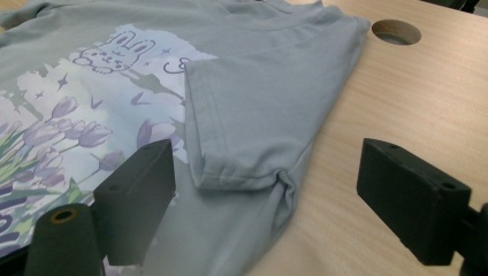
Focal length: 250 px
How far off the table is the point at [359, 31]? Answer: 0.6 inches.
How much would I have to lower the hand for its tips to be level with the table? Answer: 2.3 inches.
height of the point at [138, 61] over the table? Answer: 0.0 inches.
